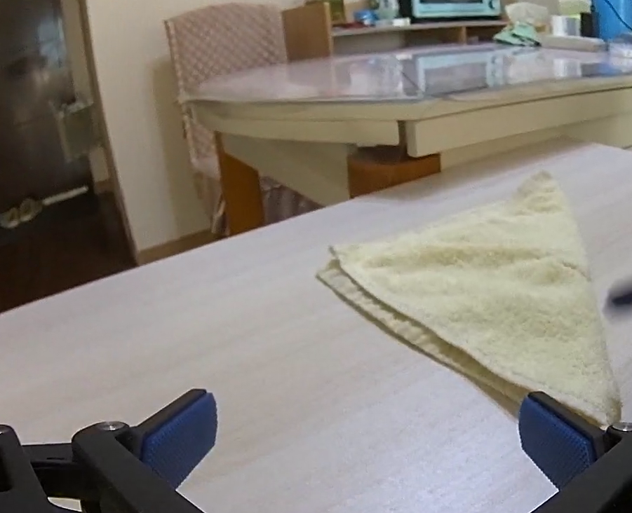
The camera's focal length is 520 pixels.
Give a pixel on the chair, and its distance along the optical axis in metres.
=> x=225, y=46, 1.7 m
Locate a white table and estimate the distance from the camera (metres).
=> x=155, y=312, 0.4 m
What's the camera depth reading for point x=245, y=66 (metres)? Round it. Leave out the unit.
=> 1.8
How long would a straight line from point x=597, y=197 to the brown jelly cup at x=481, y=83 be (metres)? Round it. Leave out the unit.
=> No brown jelly cup in this image.
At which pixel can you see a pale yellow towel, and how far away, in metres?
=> x=492, y=284, 0.3 m
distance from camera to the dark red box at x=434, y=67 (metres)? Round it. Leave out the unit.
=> Not in view.
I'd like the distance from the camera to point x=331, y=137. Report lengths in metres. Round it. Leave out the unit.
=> 0.6
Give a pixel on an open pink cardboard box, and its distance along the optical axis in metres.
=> Not found.
